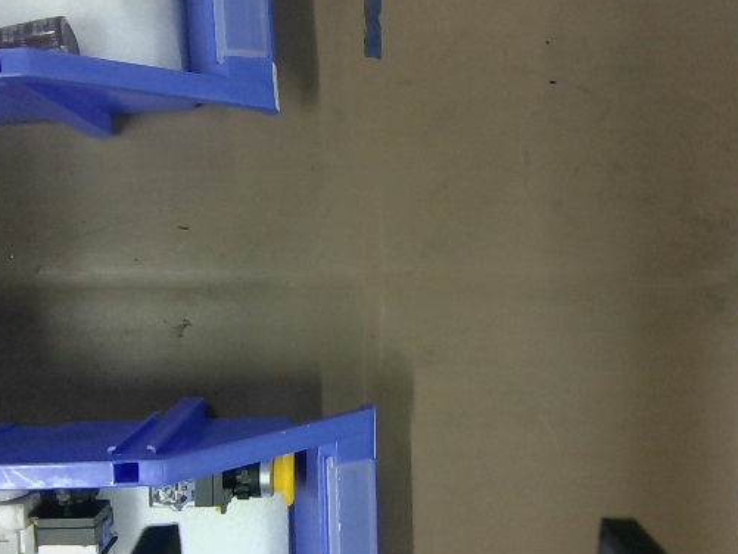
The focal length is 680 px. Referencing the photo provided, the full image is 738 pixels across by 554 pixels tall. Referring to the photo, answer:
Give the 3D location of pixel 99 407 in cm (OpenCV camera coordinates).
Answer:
(-16.6, 8.0, 41.0)

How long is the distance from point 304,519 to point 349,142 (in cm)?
22.1

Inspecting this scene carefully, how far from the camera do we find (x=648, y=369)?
0.425 metres

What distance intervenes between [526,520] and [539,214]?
0.190 m

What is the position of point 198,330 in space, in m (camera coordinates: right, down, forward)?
(-0.104, 0.033, 0.412)

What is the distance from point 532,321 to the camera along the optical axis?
42.1 cm

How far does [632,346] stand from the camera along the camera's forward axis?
424mm

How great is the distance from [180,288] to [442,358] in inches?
6.53

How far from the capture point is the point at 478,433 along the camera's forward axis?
422 millimetres

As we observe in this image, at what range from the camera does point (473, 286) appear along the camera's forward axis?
41.9cm

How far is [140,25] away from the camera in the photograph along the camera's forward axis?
0.395 metres

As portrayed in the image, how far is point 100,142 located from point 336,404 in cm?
21.4

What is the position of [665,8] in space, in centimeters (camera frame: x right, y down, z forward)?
(17.7, -16.1, 42.0)

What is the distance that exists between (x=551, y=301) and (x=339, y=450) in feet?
0.537

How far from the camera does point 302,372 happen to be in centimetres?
41.6

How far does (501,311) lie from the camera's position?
420 millimetres

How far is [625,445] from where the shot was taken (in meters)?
0.426

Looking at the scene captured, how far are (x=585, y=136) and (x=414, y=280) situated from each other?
13.5 centimetres
